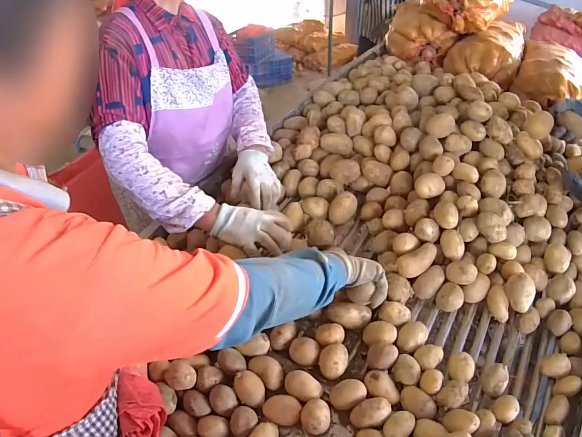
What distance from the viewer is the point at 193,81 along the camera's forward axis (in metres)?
0.778

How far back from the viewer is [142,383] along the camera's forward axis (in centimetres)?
53.2

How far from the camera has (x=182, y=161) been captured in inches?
33.74

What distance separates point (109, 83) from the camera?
2.101 ft

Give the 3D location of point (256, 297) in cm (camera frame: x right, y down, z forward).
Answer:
(-4.0, 9.1, 43.9)

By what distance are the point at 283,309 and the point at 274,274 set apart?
0.152 feet

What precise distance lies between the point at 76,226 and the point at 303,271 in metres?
0.311

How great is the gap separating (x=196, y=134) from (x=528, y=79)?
1.115m

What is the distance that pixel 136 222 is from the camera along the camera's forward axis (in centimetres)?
94.6

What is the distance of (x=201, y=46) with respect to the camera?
0.822m

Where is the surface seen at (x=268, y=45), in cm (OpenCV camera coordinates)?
(-23.8, -166.4, 343.8)

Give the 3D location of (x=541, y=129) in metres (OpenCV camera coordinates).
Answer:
(0.542, -0.210, 0.704)

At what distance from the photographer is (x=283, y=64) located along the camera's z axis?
356.9cm

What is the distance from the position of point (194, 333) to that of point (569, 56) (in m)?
1.688

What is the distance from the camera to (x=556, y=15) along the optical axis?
2.251m

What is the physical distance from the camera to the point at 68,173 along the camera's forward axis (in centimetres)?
133.2
